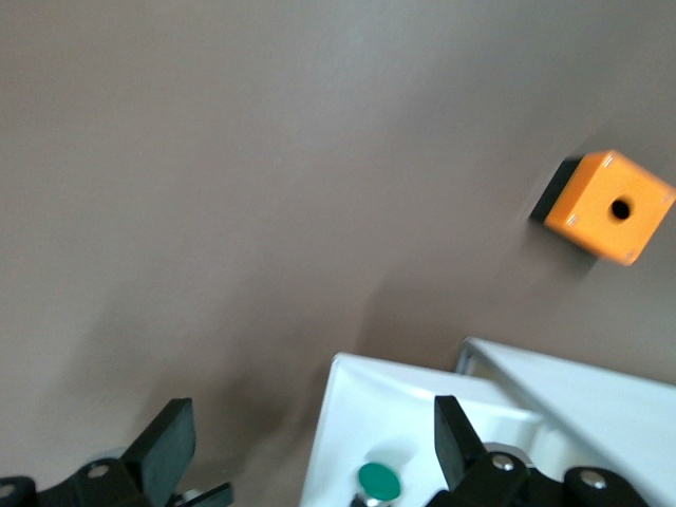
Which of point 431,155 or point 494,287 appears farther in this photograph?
point 494,287

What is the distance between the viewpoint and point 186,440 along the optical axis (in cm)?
14.2

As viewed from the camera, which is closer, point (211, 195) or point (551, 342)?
point (211, 195)

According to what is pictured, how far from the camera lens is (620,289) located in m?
0.435

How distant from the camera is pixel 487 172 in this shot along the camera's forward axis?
1.335 ft

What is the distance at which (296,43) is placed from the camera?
1.237 feet

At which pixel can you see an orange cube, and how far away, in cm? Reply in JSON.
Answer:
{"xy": [607, 205], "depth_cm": 35.6}

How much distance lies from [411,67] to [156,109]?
9.56 inches

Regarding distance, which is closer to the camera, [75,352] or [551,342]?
[75,352]

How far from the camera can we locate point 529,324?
436 millimetres

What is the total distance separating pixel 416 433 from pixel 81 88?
43.6cm

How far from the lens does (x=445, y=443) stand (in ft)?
0.436

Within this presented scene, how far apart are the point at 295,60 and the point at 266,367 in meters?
0.305

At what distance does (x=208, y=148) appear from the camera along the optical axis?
15.29 inches

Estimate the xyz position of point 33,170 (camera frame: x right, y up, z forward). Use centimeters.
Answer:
(-29.0, 8.0, 38.3)

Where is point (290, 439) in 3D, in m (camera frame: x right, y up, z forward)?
(-0.054, -0.201, 0.443)

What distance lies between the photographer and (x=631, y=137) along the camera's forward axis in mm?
409

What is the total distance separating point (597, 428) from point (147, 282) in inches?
15.57
